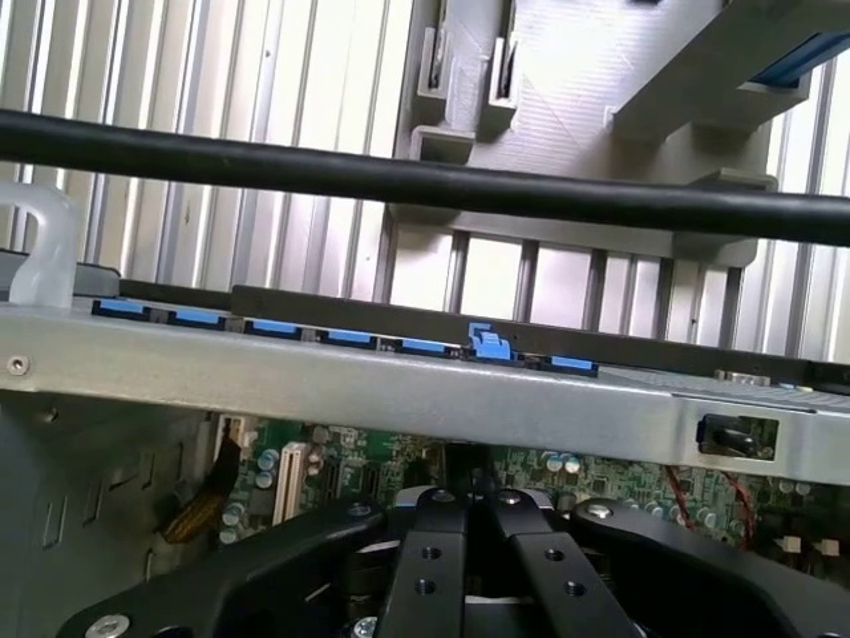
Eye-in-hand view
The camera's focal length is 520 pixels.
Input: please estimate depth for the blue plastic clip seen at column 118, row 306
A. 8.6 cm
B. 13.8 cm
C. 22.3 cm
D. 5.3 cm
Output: B
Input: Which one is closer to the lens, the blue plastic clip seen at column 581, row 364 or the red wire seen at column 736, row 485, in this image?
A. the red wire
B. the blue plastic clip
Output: B
